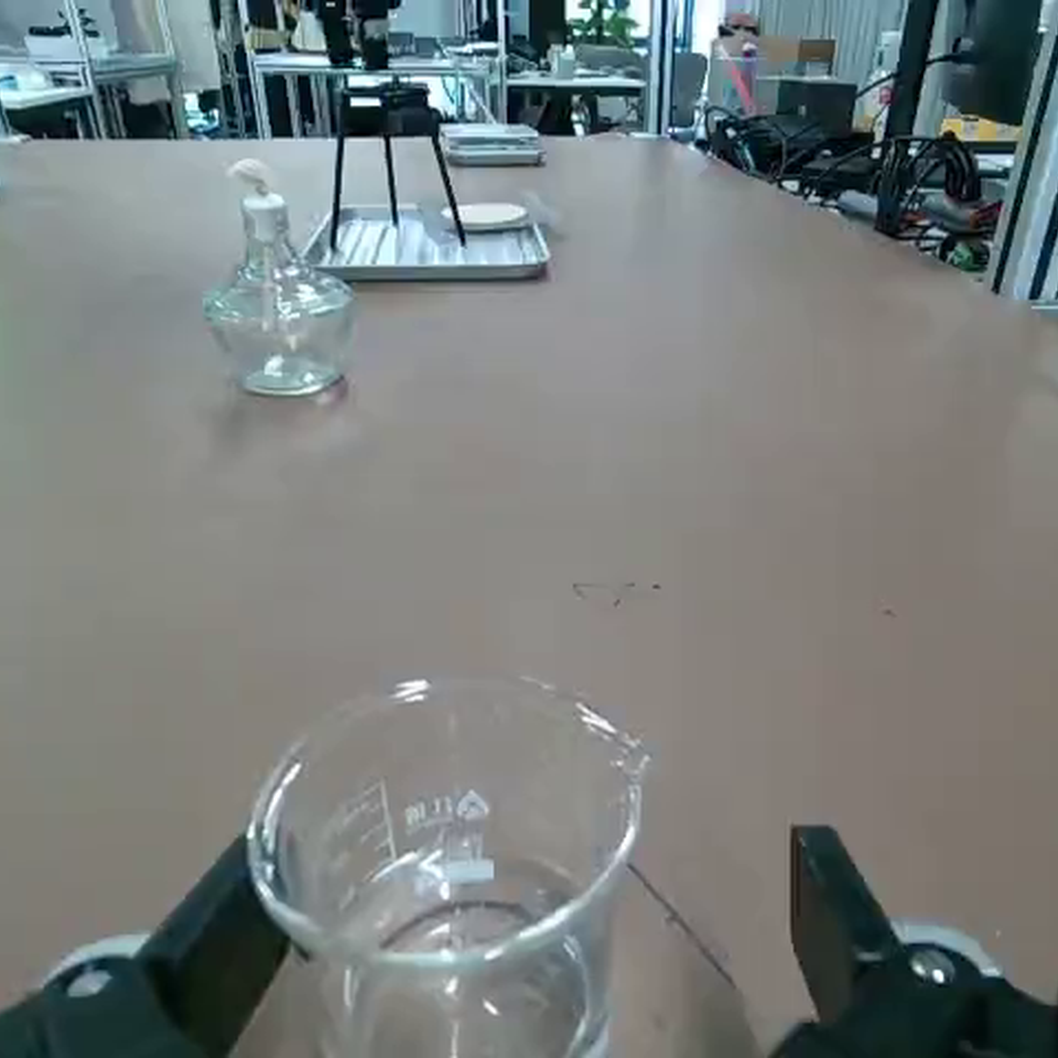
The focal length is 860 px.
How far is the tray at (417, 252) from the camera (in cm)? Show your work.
Real span ≈ 20.6 cm
Edge pixels: (307, 243), (545, 243)
Span in the image = 545 - 307 = 238 px
Depth = focal length × real span / span in the image = 860 × 20.6 / 238 = 74.4 cm
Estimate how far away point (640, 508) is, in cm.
36.0
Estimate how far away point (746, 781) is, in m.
0.230
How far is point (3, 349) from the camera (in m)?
0.515
